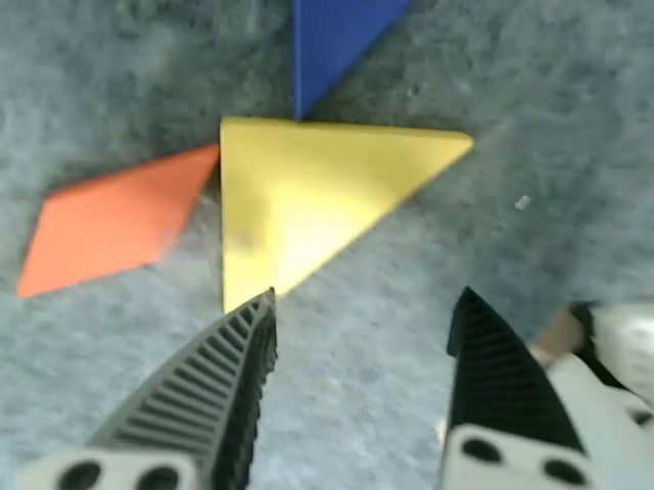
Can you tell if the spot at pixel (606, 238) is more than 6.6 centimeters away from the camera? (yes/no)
yes
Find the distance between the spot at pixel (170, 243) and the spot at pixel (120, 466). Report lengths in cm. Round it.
approximately 8 centimeters
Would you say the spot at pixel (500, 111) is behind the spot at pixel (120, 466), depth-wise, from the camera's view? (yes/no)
yes
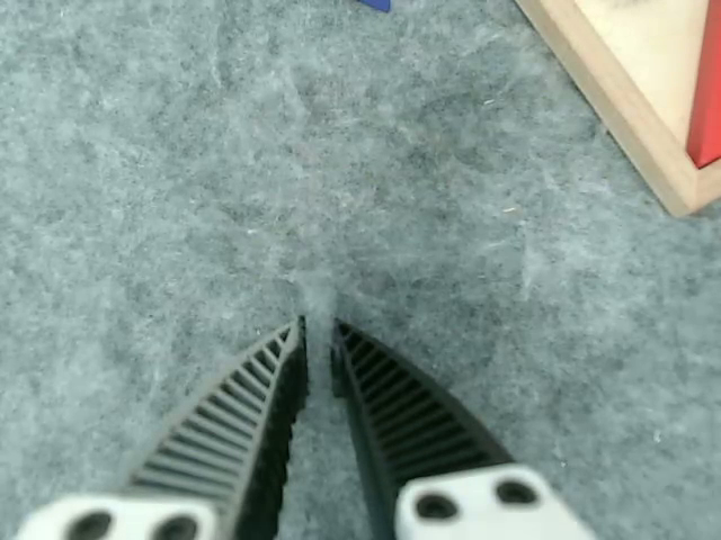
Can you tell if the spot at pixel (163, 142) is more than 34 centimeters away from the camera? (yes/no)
no
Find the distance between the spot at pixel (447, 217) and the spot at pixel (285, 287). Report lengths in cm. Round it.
approximately 6 centimeters
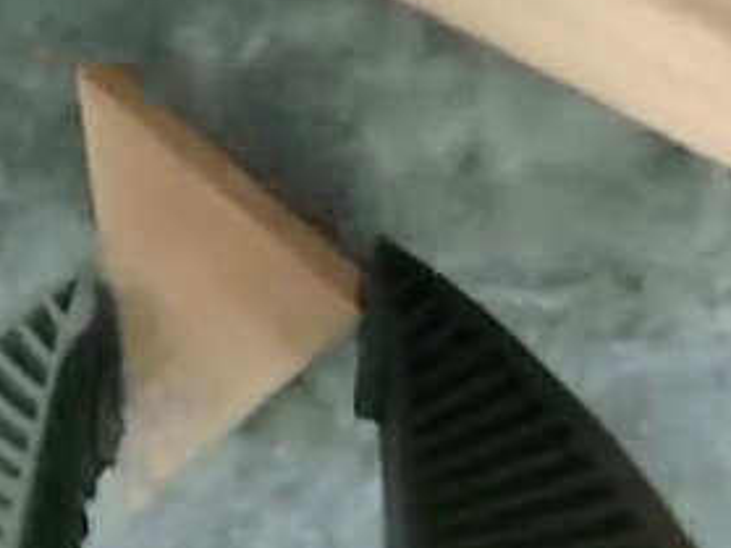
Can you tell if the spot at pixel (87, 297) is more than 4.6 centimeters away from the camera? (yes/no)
yes
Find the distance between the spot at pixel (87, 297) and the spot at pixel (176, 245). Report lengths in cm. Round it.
approximately 1 centimeter
